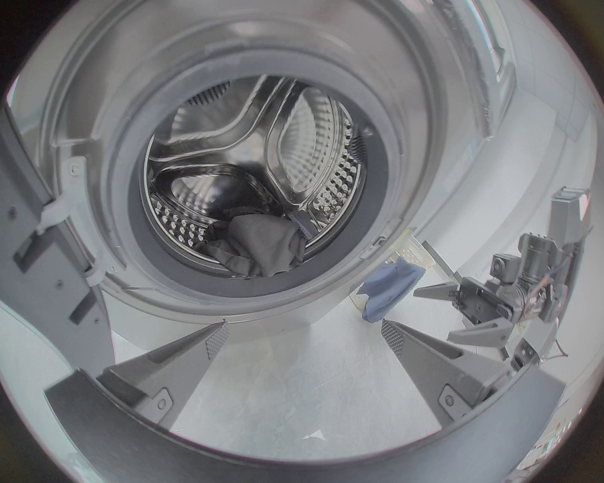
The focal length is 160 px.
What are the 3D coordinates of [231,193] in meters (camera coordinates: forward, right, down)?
(0.412, -0.189, -0.129)

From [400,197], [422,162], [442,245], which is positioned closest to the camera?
[422,162]

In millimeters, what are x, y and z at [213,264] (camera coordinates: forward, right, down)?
(261, -152, 41)

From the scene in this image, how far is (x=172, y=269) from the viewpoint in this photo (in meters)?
0.177

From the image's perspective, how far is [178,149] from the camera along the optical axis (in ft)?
0.917

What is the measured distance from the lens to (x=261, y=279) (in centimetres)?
30.4

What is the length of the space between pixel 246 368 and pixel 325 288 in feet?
1.059

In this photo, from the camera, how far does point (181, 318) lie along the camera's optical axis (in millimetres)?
227

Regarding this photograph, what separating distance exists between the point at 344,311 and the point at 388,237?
0.501 meters

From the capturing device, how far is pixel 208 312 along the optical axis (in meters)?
0.257

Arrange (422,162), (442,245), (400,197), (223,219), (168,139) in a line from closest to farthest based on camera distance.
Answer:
(422,162), (400,197), (168,139), (223,219), (442,245)

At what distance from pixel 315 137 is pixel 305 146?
38 millimetres

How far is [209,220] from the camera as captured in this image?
41.4 centimetres

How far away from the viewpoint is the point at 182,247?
0.218 m

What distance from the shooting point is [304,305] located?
36.6cm

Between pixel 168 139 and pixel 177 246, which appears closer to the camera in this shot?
pixel 177 246

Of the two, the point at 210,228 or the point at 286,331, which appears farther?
the point at 286,331

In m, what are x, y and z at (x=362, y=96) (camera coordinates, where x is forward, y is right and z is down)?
(0.089, 0.044, -0.105)

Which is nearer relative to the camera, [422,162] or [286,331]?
[422,162]

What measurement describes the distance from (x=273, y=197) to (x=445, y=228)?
7.084ft

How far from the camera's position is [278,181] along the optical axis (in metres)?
0.437

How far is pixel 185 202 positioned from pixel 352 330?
741 millimetres

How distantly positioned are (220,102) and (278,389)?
0.711 meters
